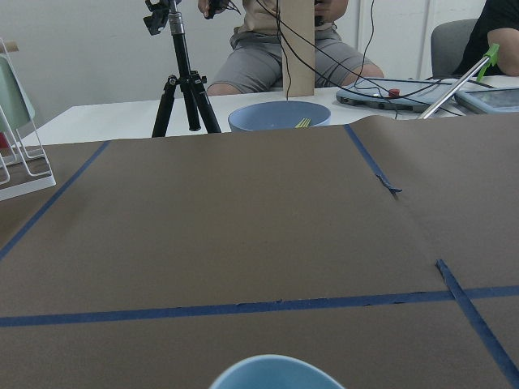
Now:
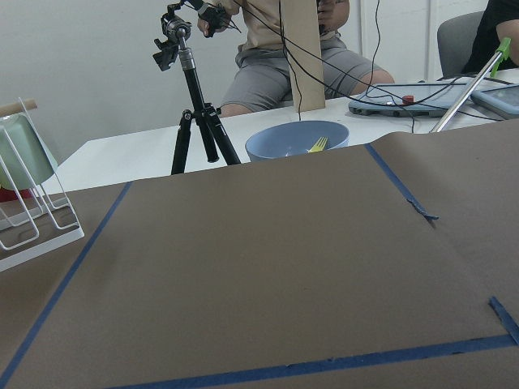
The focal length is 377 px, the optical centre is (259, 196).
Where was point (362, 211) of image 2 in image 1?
[331, 181]
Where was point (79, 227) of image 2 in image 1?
[51, 175]
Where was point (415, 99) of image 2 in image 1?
[401, 93]
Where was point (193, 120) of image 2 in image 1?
[178, 86]
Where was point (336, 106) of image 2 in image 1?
[324, 94]
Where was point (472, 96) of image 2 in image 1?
[456, 95]
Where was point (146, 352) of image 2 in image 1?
[103, 287]
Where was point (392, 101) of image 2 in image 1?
[379, 93]
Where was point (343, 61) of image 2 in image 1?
[337, 52]
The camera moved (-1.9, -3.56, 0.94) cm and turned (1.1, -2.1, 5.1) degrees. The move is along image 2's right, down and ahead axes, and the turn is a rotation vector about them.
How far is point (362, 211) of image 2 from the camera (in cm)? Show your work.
In image 1: (331, 181)
Lens distortion: small
With the camera's turn undone = (331, 181) rotated by (-1.1, 2.1, -5.1) degrees = (344, 181)
Parallax in y = 181 - 211 = -30 px
Pixels from centre = 181 - 196 = -15 px
Depth = (focal length · move down - pixels from centre · move ahead) / parallax = (377 · (-3.56) - (-15) · 0.94) / (-30) = (-1342.12 - (-14.1)) / (-30) = -1328.02 / (-30) = 44.3 cm
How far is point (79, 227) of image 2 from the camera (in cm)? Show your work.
In image 1: (51, 175)
Lens distortion: small
With the camera's turn undone = (51, 175) rotated by (-1.1, 2.1, -5.1) degrees = (68, 200)
Parallax in y = 200 - 227 = -27 px
Pixels from centre = 200 - 196 = 4 px
Depth = (focal length · move down - pixels from centre · move ahead) / parallax = (377 · (-3.56) - 4 · 0.94) / (-27) = (-1342.12 - 3.76) / (-27) = -1345.88 / (-27) = 49.8 cm
